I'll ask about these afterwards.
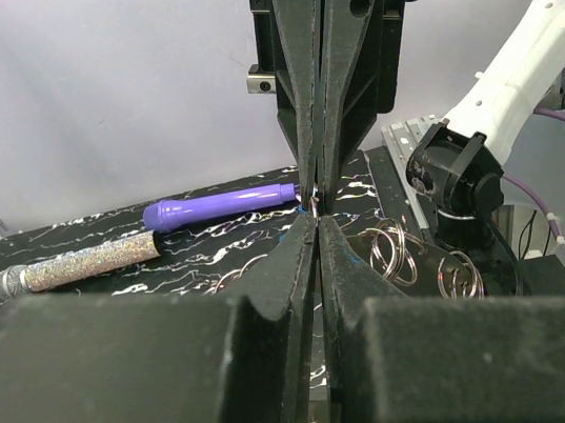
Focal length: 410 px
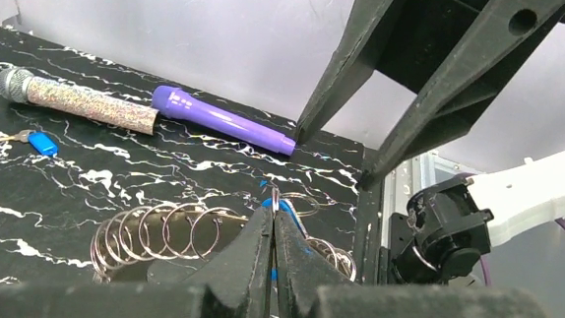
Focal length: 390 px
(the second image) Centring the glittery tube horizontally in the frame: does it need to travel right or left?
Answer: right
